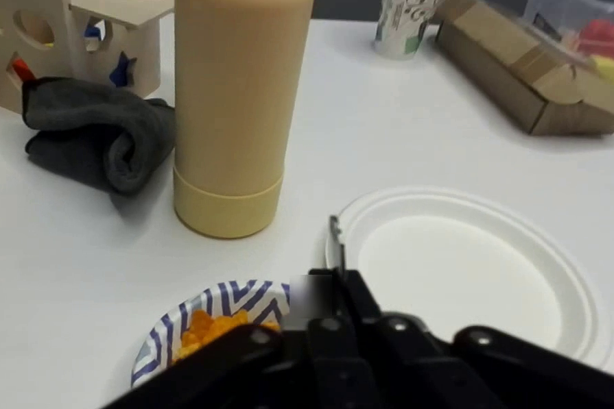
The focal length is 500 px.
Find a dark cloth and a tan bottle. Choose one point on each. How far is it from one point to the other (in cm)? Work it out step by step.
Dark cloth: pixel (103, 143), depth ≈ 43.2 cm
Tan bottle: pixel (241, 33), depth ≈ 30.3 cm
Difference in the image plane ≈ 12.4 cm
Depth difference = 43.2 - 30.3 = 12.9 cm
Straight-line distance = √(difference in the image plane² + depth difference²) = √(12.4² + 12.9²) = 17.9 cm
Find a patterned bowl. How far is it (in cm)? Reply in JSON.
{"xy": [259, 297], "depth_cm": 34.5}
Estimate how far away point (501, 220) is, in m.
0.460
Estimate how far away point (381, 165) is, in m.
0.532
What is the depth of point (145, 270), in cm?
39.7
